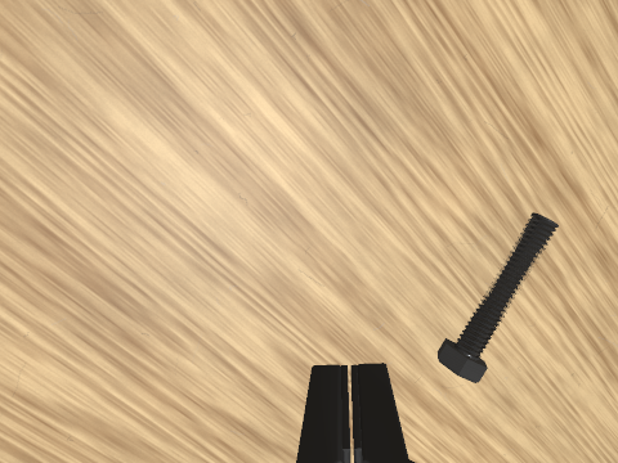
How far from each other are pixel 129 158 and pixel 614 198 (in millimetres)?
265

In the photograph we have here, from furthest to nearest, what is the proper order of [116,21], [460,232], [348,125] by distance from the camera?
[460,232], [348,125], [116,21]

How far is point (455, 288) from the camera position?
283 millimetres

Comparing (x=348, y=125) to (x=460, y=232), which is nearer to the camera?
(x=348, y=125)

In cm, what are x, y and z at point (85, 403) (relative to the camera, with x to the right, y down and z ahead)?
(-10.5, 8.1, 25.2)

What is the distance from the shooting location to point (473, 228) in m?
0.276

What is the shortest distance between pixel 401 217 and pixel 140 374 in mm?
149

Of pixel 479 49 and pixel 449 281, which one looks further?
pixel 449 281

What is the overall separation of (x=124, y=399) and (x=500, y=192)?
218 mm

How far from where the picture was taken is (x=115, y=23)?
214mm

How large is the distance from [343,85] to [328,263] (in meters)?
0.087

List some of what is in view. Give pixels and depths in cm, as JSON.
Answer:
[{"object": "bolt", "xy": [496, 302], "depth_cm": 27.1}]

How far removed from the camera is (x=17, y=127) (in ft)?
0.710

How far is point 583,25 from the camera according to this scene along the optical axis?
26.1 cm

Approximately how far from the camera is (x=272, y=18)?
0.744ft

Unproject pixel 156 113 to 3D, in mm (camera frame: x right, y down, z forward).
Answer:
(-65, -50, 226)

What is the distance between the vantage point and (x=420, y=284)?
10.93 inches

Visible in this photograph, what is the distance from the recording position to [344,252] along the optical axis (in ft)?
0.862
